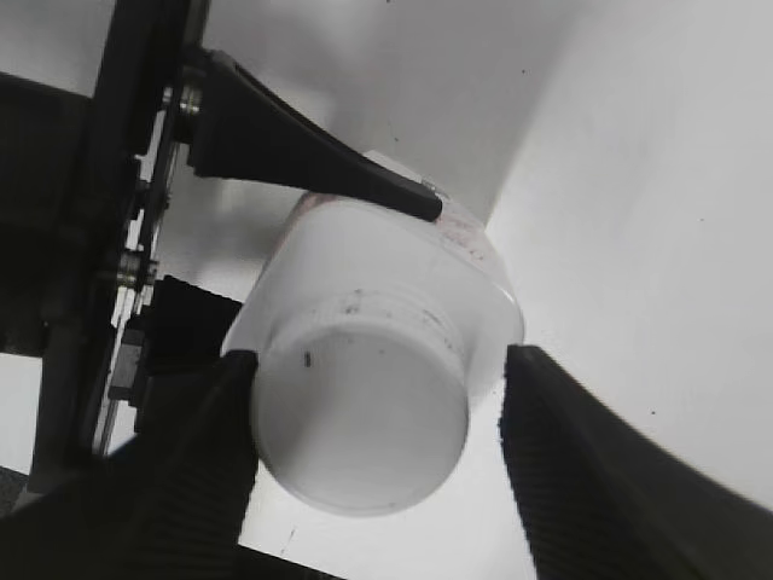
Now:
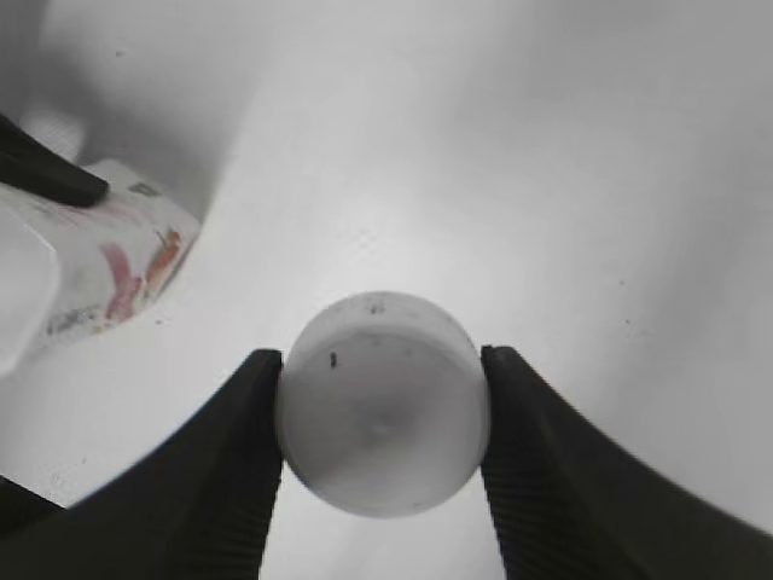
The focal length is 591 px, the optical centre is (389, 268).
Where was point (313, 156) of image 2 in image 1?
[610, 131]
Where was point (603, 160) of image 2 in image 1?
out of view
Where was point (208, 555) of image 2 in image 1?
on the gripper
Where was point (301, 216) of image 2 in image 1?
[588, 206]
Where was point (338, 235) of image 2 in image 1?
[633, 223]
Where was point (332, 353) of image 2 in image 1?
moved
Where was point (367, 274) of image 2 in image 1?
[664, 266]
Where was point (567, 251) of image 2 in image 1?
out of view
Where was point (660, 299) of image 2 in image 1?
out of view
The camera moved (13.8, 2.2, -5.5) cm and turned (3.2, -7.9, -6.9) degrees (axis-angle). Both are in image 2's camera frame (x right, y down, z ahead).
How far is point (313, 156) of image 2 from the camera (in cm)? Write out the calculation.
Same point in image 1: (610, 131)
Lens distortion: small
With the camera's turn undone = (610, 131) rotated by (-3.2, 7.9, 6.9) degrees = (720, 191)
Disparity in x = 720 − 313 = 407 px
Pixels from centre = 720 − 389 = 331 px
Depth = (focal length × move right − pixels from centre × move ahead) ÷ disparity = (591 × 13.8 − 331 × (-5.5)) ÷ 407 = (8155.8 − (-1820.5)) ÷ 407 = 9976.3 ÷ 407 = 24.5 cm
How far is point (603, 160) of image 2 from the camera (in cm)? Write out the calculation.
Same point in image 1: out of view, so can't triangulate
Depth by eye ≈ 23.3 cm
